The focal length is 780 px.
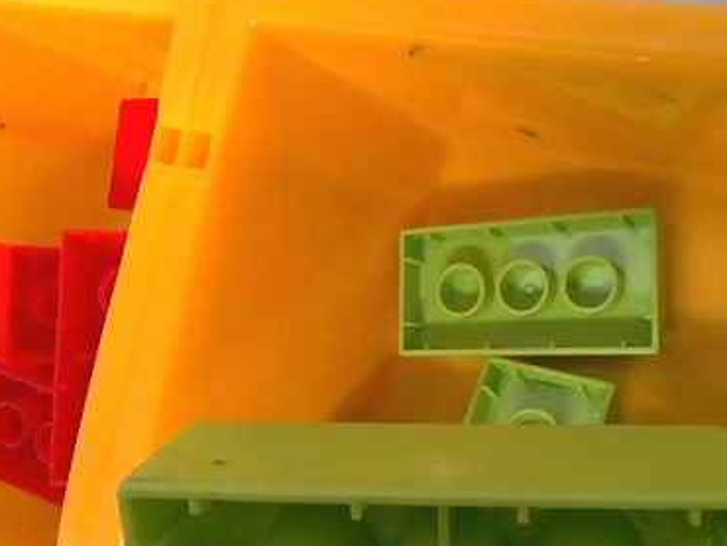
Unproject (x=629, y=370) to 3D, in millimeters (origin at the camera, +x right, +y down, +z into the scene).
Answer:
(62, 23, 174)

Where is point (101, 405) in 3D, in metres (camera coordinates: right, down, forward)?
(-0.052, 0.027, 0.158)

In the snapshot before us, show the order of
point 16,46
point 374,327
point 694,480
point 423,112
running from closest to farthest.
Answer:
point 694,480 < point 423,112 < point 374,327 < point 16,46

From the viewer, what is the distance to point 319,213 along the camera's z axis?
0.172 metres

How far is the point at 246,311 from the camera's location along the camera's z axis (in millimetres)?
162

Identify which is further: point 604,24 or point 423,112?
point 423,112

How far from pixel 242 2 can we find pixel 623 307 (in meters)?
0.100

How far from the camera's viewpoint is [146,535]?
79 millimetres

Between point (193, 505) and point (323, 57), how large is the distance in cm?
9.8

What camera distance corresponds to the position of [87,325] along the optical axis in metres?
0.206

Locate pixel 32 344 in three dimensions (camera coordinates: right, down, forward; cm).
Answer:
(-8.8, 2.0, 21.6)

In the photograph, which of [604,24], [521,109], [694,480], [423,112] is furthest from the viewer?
[423,112]

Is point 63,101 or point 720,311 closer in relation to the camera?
point 720,311

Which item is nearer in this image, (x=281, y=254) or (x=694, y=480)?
(x=694, y=480)

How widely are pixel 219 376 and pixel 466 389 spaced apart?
67mm

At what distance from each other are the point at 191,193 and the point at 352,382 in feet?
0.221

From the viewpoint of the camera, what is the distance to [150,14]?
0.537 feet

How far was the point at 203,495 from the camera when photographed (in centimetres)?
7.7

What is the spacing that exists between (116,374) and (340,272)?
5.4 cm

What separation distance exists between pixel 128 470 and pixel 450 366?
0.083 metres

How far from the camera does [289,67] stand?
0.152 metres

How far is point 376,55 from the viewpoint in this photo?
0.140m

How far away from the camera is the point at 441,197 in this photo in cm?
20.3
